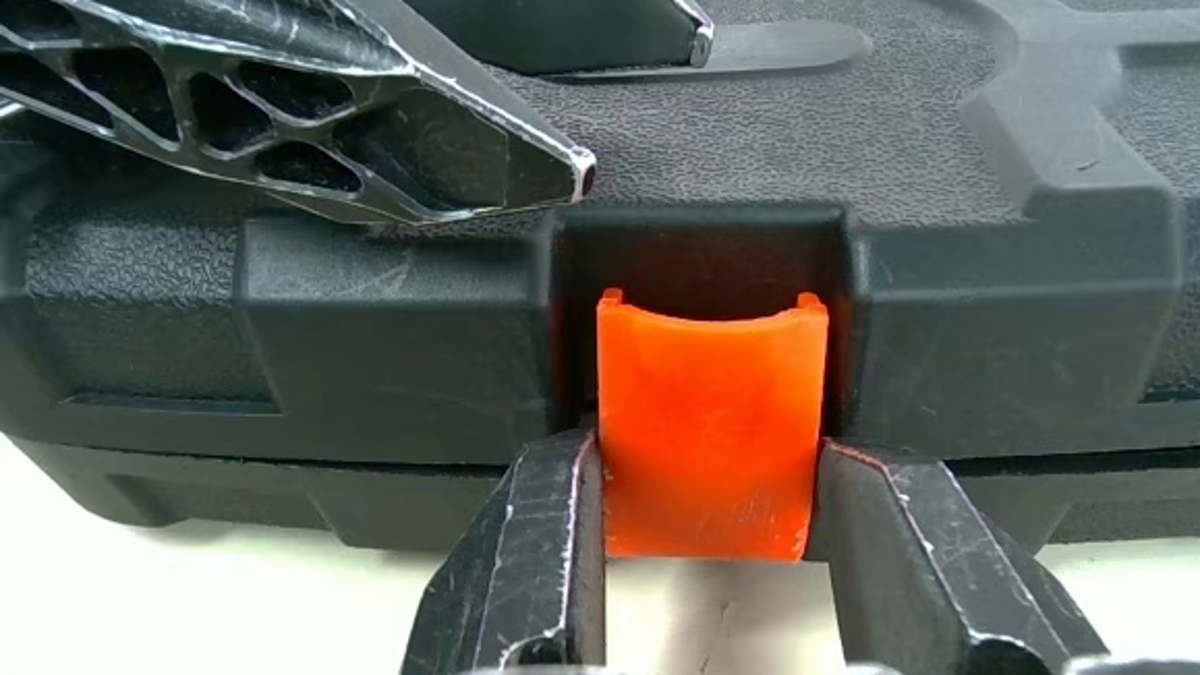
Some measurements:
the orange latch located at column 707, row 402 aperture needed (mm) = 28
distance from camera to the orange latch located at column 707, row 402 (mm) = 100
